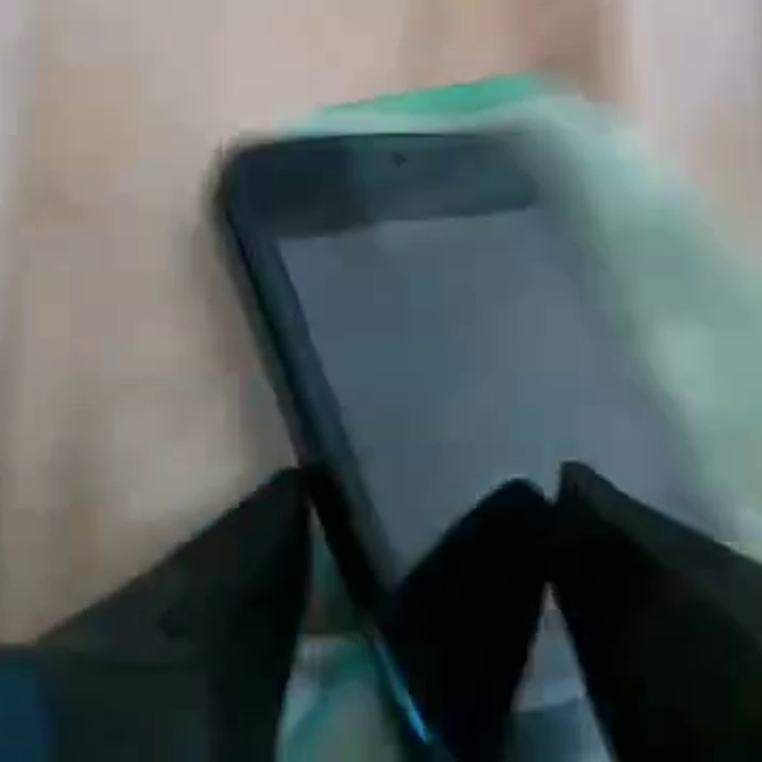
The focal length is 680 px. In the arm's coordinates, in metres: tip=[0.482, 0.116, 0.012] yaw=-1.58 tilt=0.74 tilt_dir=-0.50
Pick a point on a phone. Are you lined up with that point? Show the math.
Phone: pixel (437, 337)
Where the gripper would land if it went straight down: (442, 495)
Offset right in the picture ~ -0.002 m
Offset up in the picture ~ 0.026 m
Picture right, in the arm's axes = (cos(yaw), sin(yaw)) = (cos(-1.58), sin(-1.58)) = (-0.009, -1.000)
Picture up, in the arm's axes = (-sin(yaw), cos(yaw)) = (1.000, -0.009)
Move = offset right * picture right + offset up * picture up = -0.002 * (-0.009, -1.000) + 0.026 * (1.000, -0.009) = (0.026, 0.002) m
New position = tip + move = (0.482, 0.116) + (0.026, 0.002) = (0.508, 0.118) m
Length of the move = sqrt(0.026**2 + 0.002**2) = 0.026 m
Lined up (within 0.02 m)? 0.026 >= 0.02, so no
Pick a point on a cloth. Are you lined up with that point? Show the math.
Cloth: pixel (714, 382)
Where the gripper would land if it went straight down: (442, 495)
Offset right in the picture ~ 0.067 m
Offset up in the picture ~ 0.027 m
Picture right, in the arm's axes = (cos(yaw), sin(yaw)) = (cos(-1.58), sin(-1.58)) = (-0.009, -1.000)
Picture up, in the arm's axes = (-sin(yaw), cos(yaw)) = (1.000, -0.009)
Move = offset right * picture right + offset up * picture up = 0.067 * (-0.009, -1.000) + 0.027 * (1.000, -0.009) = (0.026, -0.067) m
New position = tip + move = (0.482, 0.116) + (0.026, -0.067) = (0.508, 0.049) m
Length of the move = sqrt(0.026**2 + (-0.067)**2) = 0.072 m
Lined up (within 0.02 m)? 0.072 >= 0.02, so no
